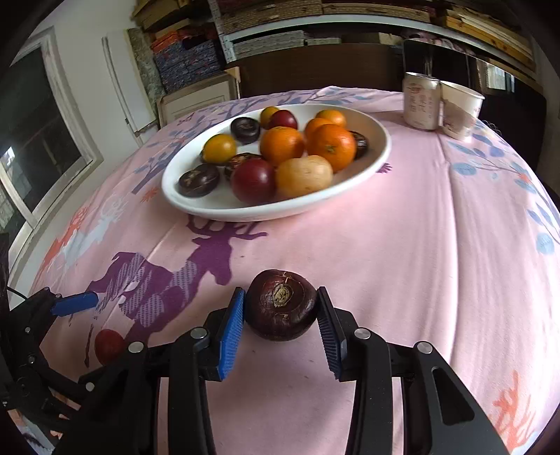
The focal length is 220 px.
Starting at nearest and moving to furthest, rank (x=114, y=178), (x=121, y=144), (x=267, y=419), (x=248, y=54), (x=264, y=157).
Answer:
(x=267, y=419) → (x=264, y=157) → (x=114, y=178) → (x=248, y=54) → (x=121, y=144)

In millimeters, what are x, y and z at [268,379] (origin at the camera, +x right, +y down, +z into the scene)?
(-7, 79, 102)

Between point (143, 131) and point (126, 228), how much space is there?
137.1 cm

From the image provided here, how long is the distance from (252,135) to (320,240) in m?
0.19

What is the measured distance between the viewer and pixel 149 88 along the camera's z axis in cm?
102.0

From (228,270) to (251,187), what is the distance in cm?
6.6

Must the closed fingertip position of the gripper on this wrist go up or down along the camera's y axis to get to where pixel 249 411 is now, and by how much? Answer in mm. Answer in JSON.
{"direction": "down", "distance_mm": 59}

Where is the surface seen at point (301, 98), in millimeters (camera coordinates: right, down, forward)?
(42, -307, 400)

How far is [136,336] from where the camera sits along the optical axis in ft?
0.43

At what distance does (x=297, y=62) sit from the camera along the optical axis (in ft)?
2.67

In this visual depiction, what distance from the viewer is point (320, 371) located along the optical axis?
0.327 ft

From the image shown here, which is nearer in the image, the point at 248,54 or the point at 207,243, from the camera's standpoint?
the point at 207,243

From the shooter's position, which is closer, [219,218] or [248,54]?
[219,218]

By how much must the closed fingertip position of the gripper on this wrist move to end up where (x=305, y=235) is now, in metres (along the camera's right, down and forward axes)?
(0.017, -0.039, 0.035)

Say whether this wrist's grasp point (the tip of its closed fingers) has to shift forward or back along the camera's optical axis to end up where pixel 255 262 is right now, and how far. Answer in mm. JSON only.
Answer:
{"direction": "forward", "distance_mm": 28}

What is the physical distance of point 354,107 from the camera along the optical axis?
33.7 centimetres

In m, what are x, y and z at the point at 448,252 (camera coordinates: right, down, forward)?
(0.123, 0.010, 0.124)

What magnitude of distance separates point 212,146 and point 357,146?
14.9 centimetres

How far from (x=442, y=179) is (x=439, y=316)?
5.89 inches

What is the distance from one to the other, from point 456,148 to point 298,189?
24.9 centimetres

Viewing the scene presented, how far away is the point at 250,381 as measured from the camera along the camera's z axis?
0.10 m

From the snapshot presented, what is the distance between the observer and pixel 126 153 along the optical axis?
105.4 cm

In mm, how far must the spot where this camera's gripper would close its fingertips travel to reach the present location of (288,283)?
19

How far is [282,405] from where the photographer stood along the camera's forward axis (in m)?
0.09

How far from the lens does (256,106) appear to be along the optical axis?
427 mm

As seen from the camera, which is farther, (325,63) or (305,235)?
(325,63)

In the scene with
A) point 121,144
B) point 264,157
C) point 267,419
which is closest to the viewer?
point 267,419
